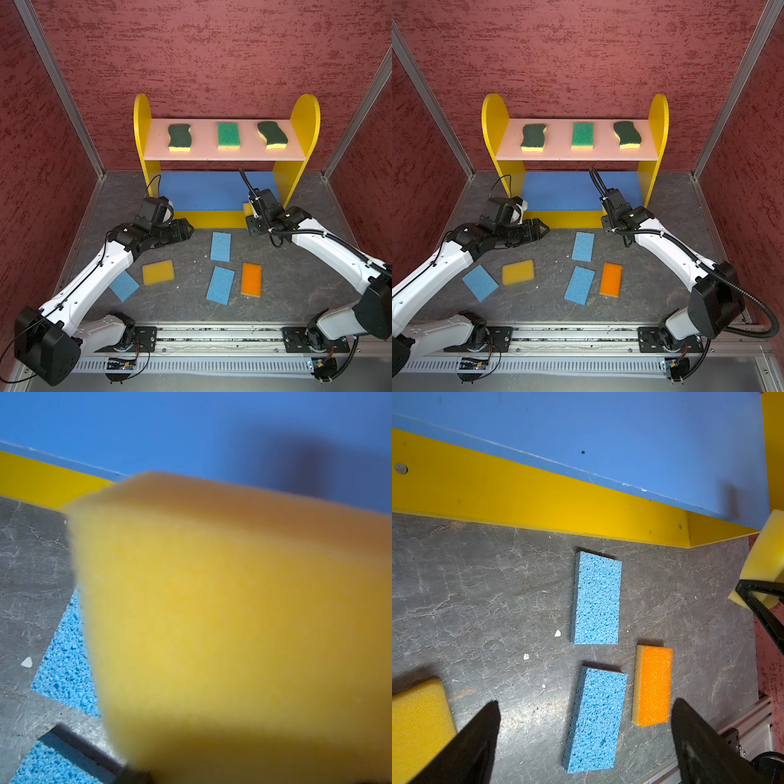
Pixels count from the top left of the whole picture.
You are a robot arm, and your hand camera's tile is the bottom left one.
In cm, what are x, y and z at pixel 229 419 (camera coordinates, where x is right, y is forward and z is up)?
(1.5, 11.6, 7.1)

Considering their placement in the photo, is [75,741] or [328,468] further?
[75,741]

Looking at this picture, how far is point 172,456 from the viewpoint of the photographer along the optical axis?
119mm

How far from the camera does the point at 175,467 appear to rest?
0.388 feet

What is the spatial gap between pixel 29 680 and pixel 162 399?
0.822 feet

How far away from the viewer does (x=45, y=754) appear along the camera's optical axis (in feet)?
0.826

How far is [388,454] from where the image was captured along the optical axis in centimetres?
10.6

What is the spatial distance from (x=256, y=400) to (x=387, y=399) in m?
0.062

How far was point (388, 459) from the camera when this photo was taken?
0.348 ft

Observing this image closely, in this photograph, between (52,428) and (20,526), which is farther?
(20,526)

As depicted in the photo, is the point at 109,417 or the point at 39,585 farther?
the point at 39,585

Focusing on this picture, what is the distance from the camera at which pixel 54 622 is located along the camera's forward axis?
0.897ft

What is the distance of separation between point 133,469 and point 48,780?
24.5 centimetres

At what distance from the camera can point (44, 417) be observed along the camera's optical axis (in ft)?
0.414

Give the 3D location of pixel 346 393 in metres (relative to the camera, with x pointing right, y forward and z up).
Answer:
(0.070, 0.110, 0.085)

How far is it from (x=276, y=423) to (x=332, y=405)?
28 millimetres

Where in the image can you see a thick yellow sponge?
(282, 624)

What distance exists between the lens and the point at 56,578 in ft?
0.904
